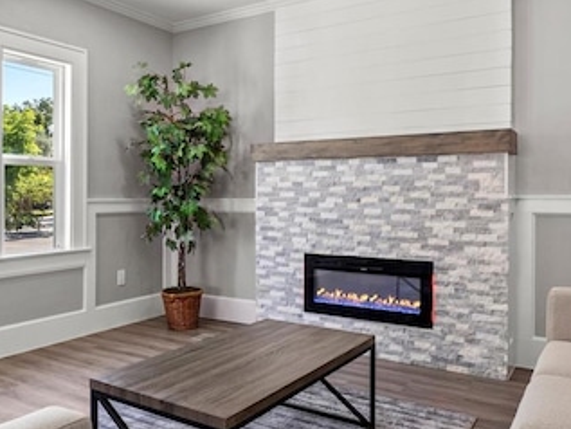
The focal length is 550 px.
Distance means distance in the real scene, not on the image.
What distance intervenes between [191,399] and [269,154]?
269 centimetres

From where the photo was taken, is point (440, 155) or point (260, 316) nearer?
point (440, 155)

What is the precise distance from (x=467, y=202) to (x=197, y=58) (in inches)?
105

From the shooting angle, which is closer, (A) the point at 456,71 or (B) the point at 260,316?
(A) the point at 456,71

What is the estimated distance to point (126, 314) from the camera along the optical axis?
14.8 ft

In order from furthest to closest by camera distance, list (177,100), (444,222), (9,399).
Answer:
(177,100) > (444,222) > (9,399)

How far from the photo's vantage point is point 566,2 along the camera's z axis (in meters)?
3.44

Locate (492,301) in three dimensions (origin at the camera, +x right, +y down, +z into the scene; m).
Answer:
(1.24, 0.52, 3.51)

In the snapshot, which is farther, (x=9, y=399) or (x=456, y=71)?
(x=456, y=71)

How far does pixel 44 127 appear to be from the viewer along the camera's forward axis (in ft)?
12.9

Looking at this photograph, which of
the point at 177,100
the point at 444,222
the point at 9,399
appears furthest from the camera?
the point at 177,100

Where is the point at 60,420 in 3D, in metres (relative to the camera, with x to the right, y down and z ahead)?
(-0.48, 0.43, 1.12)

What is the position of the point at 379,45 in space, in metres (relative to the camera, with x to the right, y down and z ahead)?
(0.64, -1.19, 3.90)

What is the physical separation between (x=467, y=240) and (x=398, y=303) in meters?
0.62

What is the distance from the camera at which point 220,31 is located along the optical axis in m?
4.68

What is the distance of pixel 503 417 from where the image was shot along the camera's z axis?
2.88 metres

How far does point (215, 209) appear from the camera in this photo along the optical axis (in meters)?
4.77

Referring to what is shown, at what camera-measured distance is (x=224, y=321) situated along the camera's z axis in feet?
15.4

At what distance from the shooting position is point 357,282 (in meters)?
3.96

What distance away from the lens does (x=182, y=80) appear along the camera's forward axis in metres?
4.70

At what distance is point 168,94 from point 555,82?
2710 mm

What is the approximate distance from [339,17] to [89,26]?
193 cm

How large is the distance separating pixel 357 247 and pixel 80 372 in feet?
6.60
